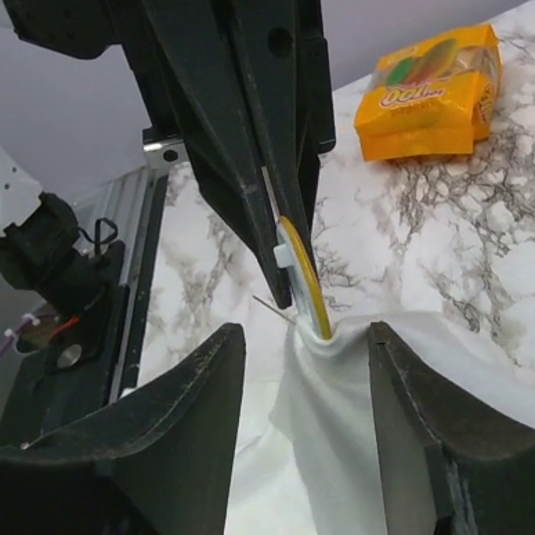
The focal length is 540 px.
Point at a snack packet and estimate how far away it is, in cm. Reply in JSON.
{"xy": [429, 100], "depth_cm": 53.0}
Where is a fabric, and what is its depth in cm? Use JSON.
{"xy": [306, 510], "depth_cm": 35.5}
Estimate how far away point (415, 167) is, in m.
0.57
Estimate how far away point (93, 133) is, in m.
0.81
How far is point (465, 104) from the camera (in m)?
0.52
